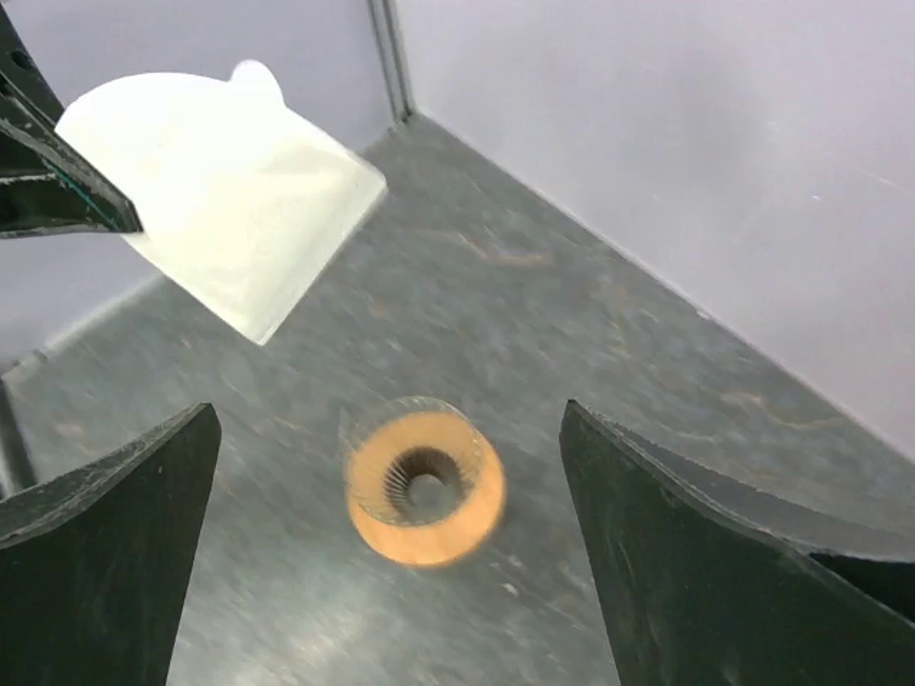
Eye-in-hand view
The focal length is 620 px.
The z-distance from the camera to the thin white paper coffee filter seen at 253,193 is 23.2 centimetres.
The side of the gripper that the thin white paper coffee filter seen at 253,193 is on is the left.
